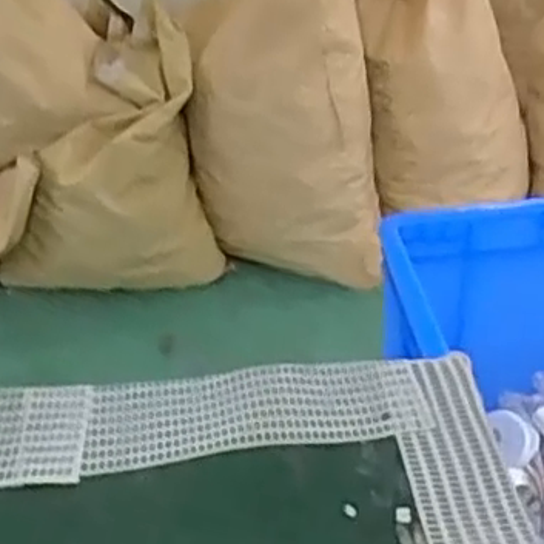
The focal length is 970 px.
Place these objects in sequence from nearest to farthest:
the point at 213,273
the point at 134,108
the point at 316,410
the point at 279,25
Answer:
1. the point at 316,410
2. the point at 279,25
3. the point at 134,108
4. the point at 213,273

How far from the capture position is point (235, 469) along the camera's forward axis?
1.536 feet

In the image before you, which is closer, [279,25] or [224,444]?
[224,444]

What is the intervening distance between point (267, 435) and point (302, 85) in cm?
117.7

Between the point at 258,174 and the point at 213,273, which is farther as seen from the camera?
the point at 213,273

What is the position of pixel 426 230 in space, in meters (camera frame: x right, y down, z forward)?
(0.121, -0.033, 0.758)

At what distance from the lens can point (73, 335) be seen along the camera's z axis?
169.8cm

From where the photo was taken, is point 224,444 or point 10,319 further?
point 10,319

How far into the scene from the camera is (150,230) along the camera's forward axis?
1.757 metres

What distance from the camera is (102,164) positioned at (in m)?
1.650

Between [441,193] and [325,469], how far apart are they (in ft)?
4.495

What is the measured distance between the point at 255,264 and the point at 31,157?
0.470 metres

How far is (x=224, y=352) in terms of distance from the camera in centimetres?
171.6

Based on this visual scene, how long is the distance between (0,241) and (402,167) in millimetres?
735

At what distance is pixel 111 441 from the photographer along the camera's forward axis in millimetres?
488

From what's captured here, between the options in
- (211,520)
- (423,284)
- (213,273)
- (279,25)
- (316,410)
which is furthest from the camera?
(213,273)

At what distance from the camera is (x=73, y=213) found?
1721 mm

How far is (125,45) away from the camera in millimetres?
1720

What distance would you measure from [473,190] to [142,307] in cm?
65.3

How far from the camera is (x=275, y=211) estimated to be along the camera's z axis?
5.605 ft

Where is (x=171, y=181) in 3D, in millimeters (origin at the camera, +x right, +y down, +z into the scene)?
(-182, -167, 1764)

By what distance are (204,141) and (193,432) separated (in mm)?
1314

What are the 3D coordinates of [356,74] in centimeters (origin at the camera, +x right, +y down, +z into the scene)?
(14.8, -34.6, 168.1)
